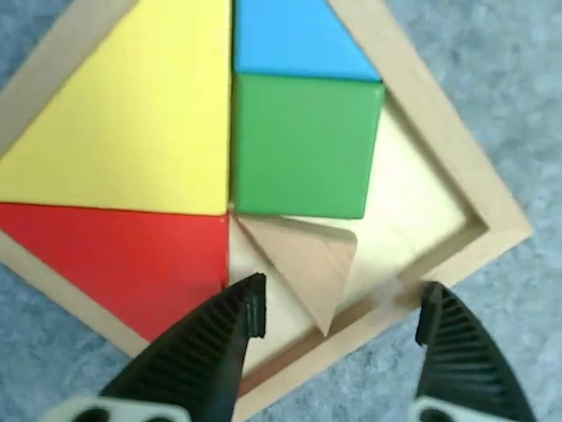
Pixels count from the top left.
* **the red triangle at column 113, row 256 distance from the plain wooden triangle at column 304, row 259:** 2.2 inches
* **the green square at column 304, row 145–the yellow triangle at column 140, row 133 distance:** 1.7 inches
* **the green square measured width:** 1.4 inches
